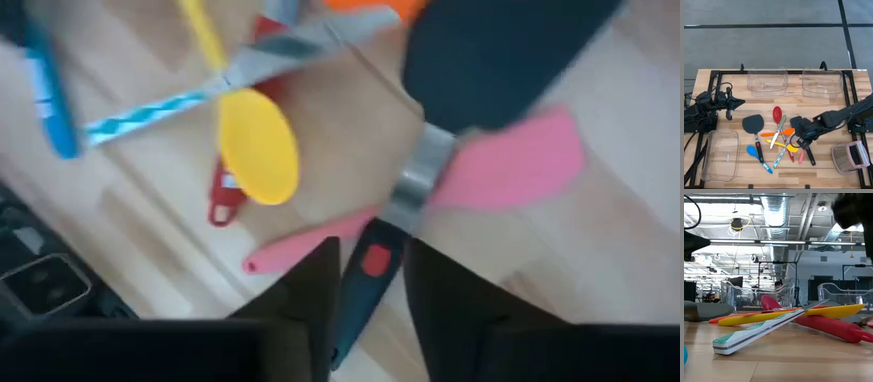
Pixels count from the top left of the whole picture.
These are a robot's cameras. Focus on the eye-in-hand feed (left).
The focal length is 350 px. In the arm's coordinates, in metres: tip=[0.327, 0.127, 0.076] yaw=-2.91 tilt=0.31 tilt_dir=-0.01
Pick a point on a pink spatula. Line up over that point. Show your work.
Pink spatula: at (500, 163)
Going straight down, the gripper lands at: (406, 187)
Offset right in the image: about 0.045 m
Offset up in the image: about 0.014 m
Image right, in the arm's axes = (cos(yaw), sin(yaw)) = (cos(-2.91), sin(-2.91)) = (-0.973, -0.230)
Image up, in the arm's axes = (-sin(yaw), cos(yaw)) = (0.230, -0.973)
Move = offset right * image right + offset up * image up = 0.045 * (-0.973, -0.230) + 0.014 * (0.230, -0.973) = (-0.041, -0.024) m
Target = tip + move = (0.327, 0.127) + (-0.041, -0.024) = (0.286, 0.103) m
Length of the move = sqrt((-0.041)^2 + (-0.024)^2) = 0.048 m
Lined up before moving (within 0.02 m)? 0.048 >= 0.02, so no
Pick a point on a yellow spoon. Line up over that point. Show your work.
Yellow spoon: at (257, 154)
Going straight down, the gripper lands at: (406, 187)
Offset right in the image: about -0.074 m
Offset up in the image: about 0.017 m
Image right, in the arm's axes = (cos(yaw), sin(yaw)) = (cos(-2.91), sin(-2.91)) = (-0.973, -0.230)
Image up, in the arm's axes = (-sin(yaw), cos(yaw)) = (0.230, -0.973)
Move = offset right * image right + offset up * image up = -0.074 * (-0.973, -0.230) + 0.017 * (0.230, -0.973) = (0.076, 0.000) m
Target = tip + move = (0.327, 0.127) + (0.076, 0.000) = (0.403, 0.127) m
Length of the move = sqrt(0.076^2 + 0.000^2) = 0.076 m
Lined up before moving (within 0.02 m)? 0.076 >= 0.02, so no
